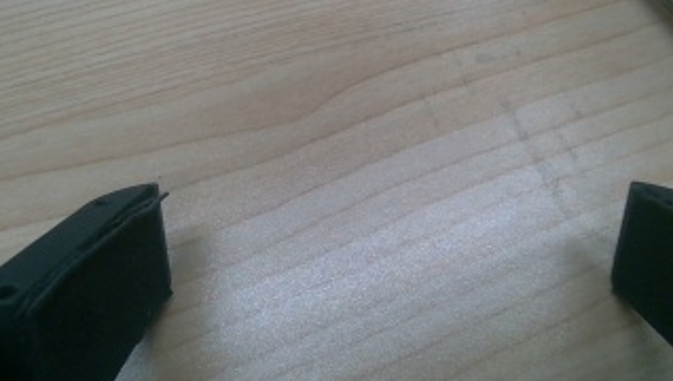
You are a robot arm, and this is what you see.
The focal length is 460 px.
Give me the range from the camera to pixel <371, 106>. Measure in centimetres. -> 11.9 cm
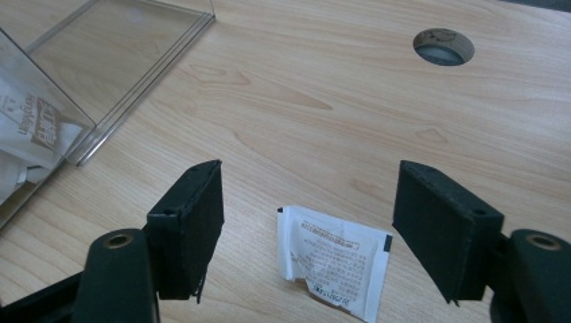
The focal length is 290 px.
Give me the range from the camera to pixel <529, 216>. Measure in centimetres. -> 17.2 cm
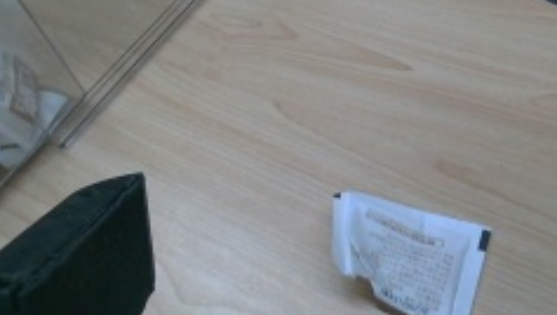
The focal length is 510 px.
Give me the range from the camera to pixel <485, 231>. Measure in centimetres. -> 20.8 cm
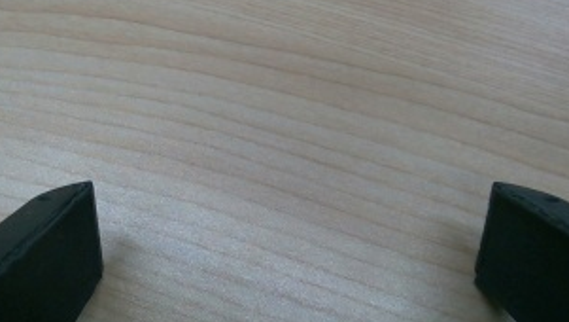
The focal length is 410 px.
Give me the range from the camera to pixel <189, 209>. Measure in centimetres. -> 10.5 cm
